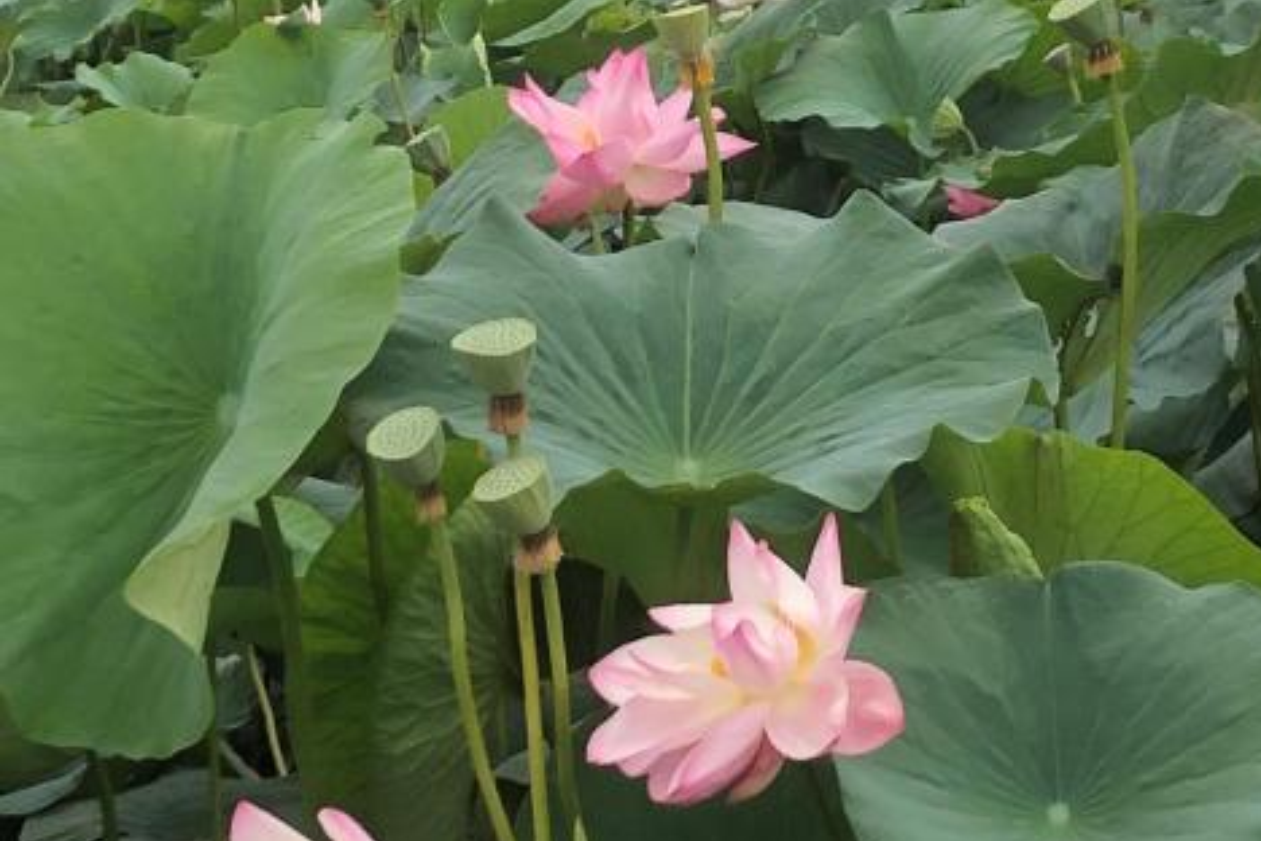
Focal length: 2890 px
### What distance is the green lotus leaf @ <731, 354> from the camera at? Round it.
That's 219 centimetres.

